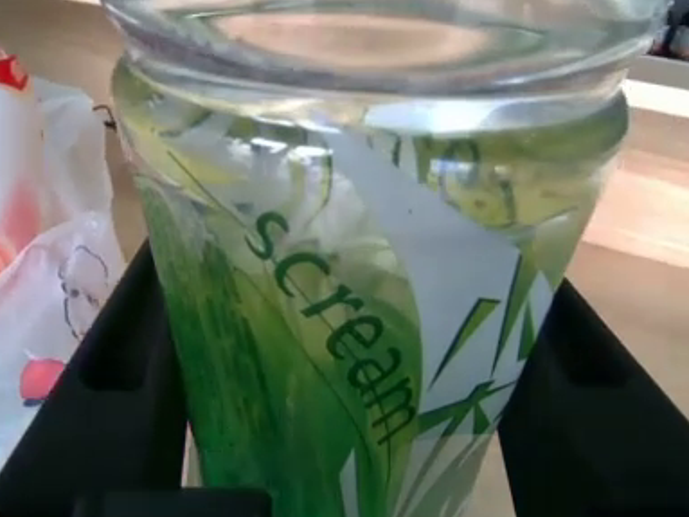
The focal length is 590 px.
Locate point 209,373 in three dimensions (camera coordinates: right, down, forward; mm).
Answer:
(-19, 16, 81)

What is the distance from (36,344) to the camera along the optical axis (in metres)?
0.289

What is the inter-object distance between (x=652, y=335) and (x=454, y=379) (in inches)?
17.99

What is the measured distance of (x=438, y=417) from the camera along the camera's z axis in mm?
83

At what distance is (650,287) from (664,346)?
85 millimetres

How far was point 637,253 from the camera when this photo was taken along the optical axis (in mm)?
584

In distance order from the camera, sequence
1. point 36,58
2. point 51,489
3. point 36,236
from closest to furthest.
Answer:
point 51,489
point 36,236
point 36,58

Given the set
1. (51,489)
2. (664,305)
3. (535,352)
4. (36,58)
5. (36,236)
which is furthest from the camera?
(36,58)

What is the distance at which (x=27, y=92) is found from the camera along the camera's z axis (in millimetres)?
291

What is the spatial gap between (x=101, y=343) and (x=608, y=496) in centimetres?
6.7

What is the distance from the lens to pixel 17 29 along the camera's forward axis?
0.638 metres

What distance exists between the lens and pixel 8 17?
24.83 inches

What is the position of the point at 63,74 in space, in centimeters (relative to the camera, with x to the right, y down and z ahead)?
(-33.0, -21.6, 65.6)

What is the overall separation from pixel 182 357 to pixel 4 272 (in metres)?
0.278

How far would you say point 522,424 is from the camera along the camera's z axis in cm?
9.0

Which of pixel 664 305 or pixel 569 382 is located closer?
pixel 569 382

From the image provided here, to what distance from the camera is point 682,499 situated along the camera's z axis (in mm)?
68

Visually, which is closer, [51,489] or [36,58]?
[51,489]

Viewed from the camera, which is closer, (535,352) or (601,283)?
(535,352)

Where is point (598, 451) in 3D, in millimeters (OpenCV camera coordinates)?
(29, 22, 73)

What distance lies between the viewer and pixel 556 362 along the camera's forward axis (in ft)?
0.288

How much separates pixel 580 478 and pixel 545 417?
10 mm
